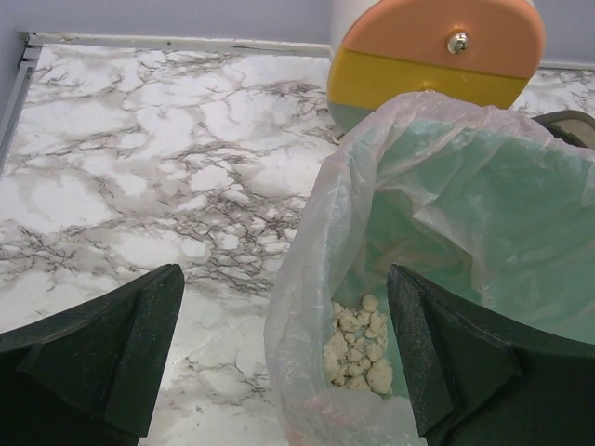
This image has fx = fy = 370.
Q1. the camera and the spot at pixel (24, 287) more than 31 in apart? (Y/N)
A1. N.

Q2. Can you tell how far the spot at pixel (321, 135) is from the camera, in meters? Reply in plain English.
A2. Along the camera's viewing axis, the spot at pixel (321, 135) is 0.553 m out.

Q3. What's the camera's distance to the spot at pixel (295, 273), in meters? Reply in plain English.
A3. From the lens, the spot at pixel (295, 273) is about 0.204 m away.

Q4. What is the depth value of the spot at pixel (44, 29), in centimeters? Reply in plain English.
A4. From the lens, the spot at pixel (44, 29) is about 58.0 cm away.

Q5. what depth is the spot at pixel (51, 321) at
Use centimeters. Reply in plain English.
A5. Looking through the camera, the spot at pixel (51, 321) is about 8.8 cm away.

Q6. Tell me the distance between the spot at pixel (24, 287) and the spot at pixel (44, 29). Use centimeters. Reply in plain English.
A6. In the real scene, the spot at pixel (24, 287) and the spot at pixel (44, 29) are separated by 43.5 cm, point to point.

